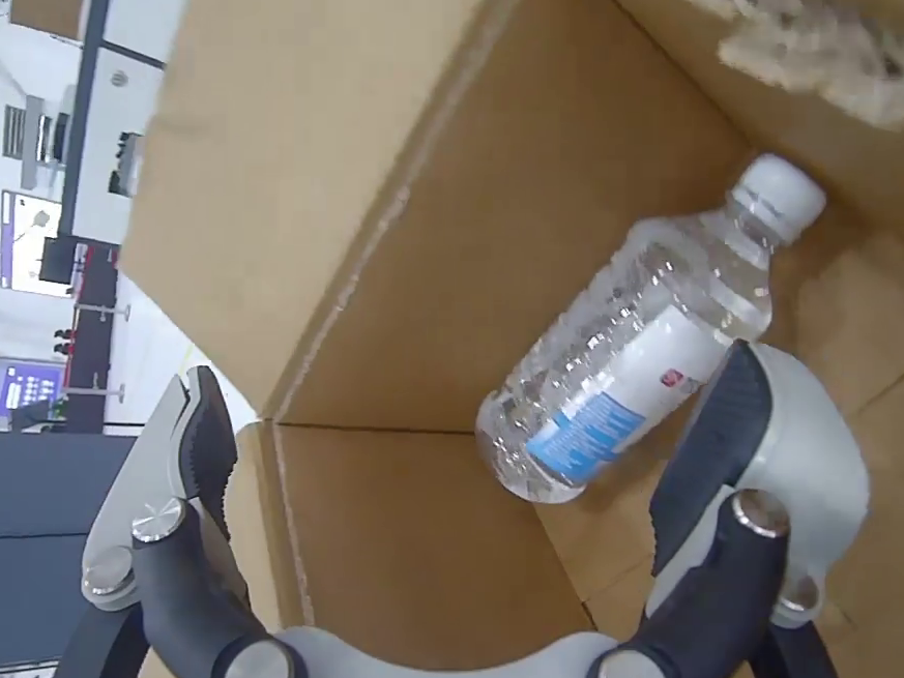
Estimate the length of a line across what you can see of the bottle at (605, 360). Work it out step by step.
True size ~ 19.0 cm
Edge pixels: (488, 462), (811, 181)
Size in the image = sqrt((811 - 488)**2 + (462 - 181)**2) = 428 px
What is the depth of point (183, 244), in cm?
24.9
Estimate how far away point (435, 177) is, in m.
0.188
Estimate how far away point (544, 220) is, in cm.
22.0
